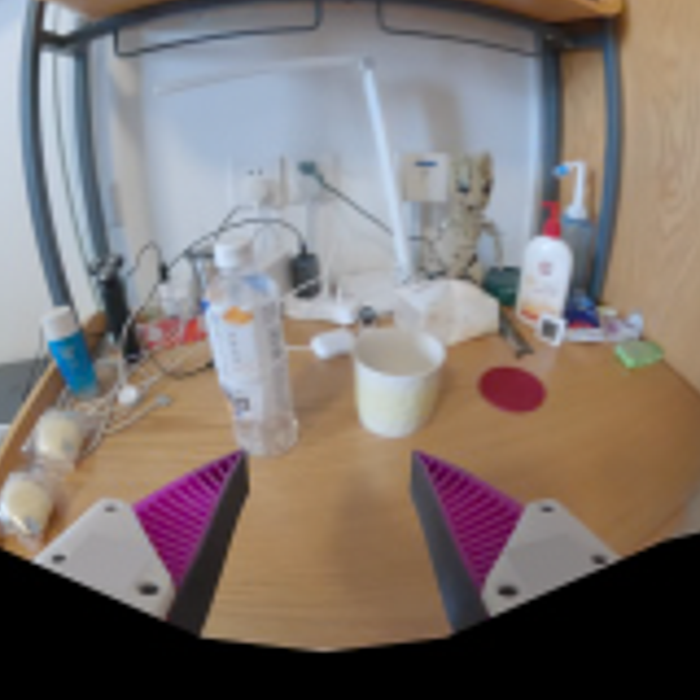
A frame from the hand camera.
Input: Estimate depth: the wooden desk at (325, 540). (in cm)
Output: 31.5
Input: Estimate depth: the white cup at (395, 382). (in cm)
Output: 37.3
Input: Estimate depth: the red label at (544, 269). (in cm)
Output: 55.2
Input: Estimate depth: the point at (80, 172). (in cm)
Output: 48.2
